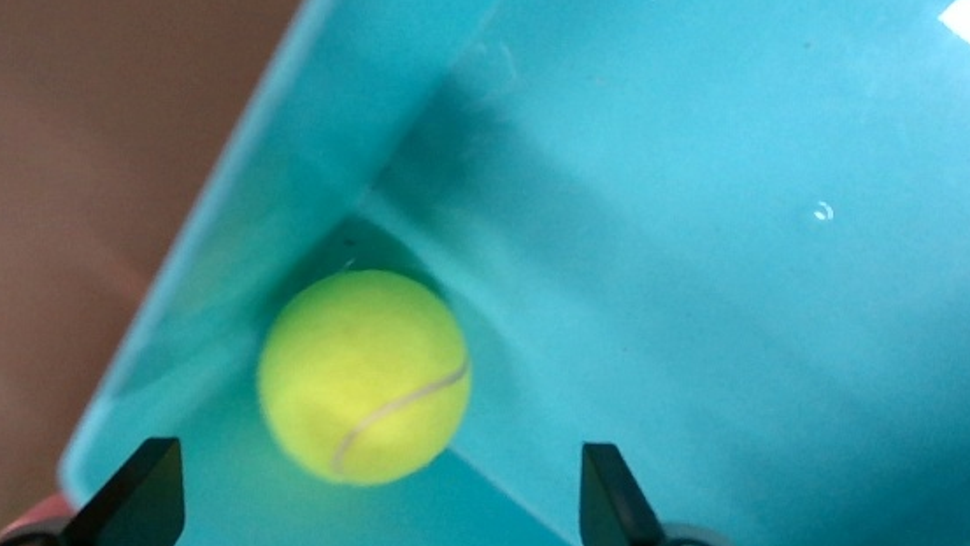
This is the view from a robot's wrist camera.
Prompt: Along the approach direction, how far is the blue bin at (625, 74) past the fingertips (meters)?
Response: The blue bin at (625, 74): 0.069 meters.

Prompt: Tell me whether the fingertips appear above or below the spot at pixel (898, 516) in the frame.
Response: In the frame, the fingertips are above the spot at pixel (898, 516).

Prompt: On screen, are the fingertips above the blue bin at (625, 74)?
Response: No.

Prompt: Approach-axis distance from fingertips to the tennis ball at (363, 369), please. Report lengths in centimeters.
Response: Approximately 4.8 centimeters.

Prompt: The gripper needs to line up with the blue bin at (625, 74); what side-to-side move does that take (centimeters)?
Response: Estimate: 7.5 centimeters right.

